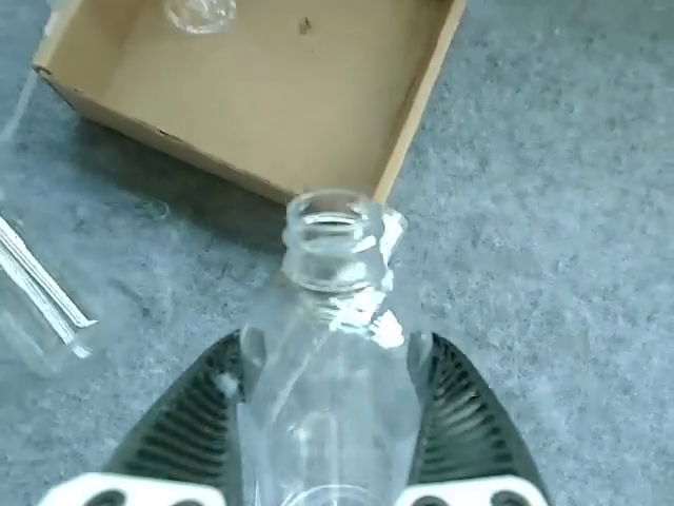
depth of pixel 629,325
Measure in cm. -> About 24.8 cm.
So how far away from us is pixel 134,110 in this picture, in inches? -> About 9.1 in.
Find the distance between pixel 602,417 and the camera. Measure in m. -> About 0.239 m.
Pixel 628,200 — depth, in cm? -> About 25.8 cm.
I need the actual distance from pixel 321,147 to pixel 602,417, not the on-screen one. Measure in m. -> About 0.196 m.
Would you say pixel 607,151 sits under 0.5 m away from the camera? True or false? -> True.
